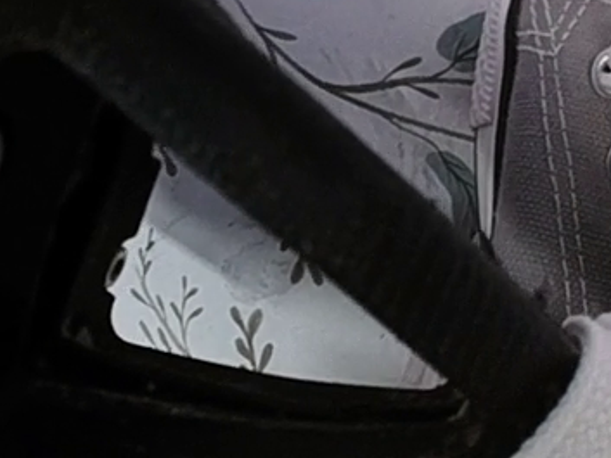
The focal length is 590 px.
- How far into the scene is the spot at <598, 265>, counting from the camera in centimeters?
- 8.7 centimeters
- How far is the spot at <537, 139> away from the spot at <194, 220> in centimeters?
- 9.1 centimeters
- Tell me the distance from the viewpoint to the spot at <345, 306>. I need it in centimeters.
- 14.0 centimeters
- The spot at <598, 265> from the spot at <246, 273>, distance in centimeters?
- 8.6 centimeters
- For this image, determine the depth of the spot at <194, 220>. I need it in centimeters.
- 15.3 centimeters
